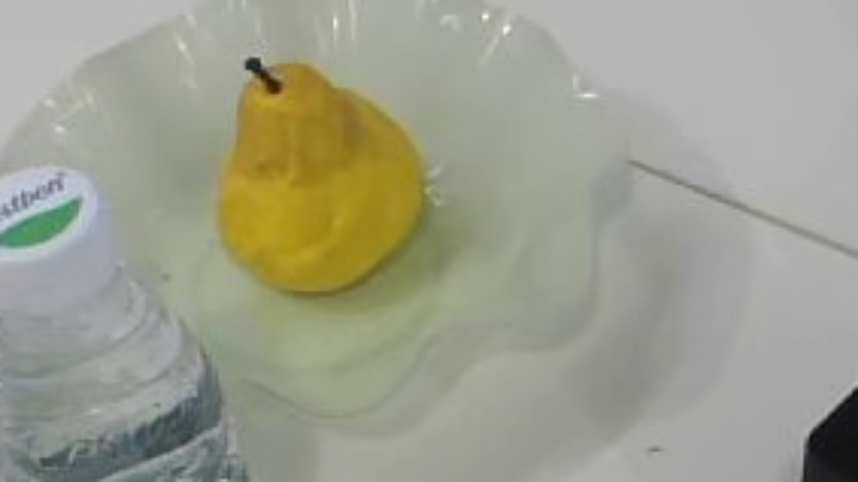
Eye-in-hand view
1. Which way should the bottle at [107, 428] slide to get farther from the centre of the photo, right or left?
left
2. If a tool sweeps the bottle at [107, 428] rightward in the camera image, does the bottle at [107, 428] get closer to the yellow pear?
yes
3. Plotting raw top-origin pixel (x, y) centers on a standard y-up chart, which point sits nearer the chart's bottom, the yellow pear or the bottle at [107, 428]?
the yellow pear
